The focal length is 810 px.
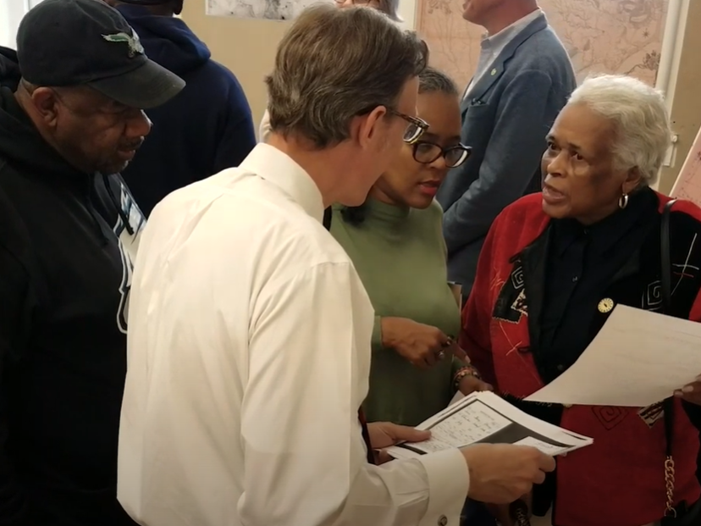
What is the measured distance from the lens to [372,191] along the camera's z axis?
159 centimetres

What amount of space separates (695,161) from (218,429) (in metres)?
2.90

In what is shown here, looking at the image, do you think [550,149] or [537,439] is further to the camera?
[550,149]

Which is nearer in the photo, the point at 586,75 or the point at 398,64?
the point at 398,64

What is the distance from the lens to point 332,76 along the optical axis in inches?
38.6

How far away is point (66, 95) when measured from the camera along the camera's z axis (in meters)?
1.32

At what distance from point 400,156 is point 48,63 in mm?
639

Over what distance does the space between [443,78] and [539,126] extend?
670mm

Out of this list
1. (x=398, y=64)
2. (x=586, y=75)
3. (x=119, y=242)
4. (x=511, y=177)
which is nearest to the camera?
(x=398, y=64)

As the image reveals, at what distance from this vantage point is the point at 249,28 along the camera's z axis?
4.43m

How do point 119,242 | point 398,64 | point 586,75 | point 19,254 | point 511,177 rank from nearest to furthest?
point 398,64 → point 19,254 → point 119,242 → point 511,177 → point 586,75

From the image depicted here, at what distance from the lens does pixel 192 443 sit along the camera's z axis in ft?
3.06

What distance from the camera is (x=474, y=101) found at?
223cm

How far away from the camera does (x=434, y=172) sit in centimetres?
156

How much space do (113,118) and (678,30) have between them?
279cm

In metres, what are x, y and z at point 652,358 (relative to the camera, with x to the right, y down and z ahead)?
(0.50, 0.16, 1.34)

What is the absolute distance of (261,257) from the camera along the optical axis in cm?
88

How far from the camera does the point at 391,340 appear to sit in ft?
4.79

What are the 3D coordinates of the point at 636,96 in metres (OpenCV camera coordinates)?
(0.56, -0.32, 1.57)

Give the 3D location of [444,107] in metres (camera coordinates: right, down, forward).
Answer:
(0.18, -0.30, 1.55)

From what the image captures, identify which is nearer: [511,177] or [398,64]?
[398,64]

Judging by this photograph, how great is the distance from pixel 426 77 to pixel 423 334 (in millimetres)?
496

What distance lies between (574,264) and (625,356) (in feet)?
1.06
